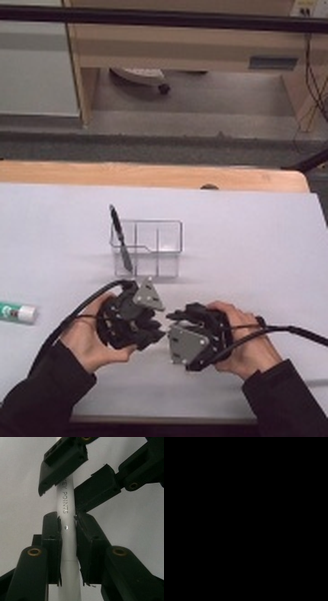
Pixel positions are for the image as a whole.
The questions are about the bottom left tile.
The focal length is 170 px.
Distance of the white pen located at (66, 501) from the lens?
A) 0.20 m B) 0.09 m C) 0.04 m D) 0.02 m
B) 0.09 m
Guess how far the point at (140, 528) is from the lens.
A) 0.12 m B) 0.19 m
B) 0.19 m
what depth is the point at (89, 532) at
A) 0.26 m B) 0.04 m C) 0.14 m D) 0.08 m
D) 0.08 m
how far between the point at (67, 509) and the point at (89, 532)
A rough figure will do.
0.02 m.
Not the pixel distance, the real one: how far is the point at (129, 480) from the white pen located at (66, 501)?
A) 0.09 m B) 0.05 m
B) 0.05 m
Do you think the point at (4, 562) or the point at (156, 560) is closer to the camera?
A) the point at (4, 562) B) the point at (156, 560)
A) the point at (4, 562)
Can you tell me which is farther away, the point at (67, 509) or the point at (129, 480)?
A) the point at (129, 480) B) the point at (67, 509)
A) the point at (129, 480)
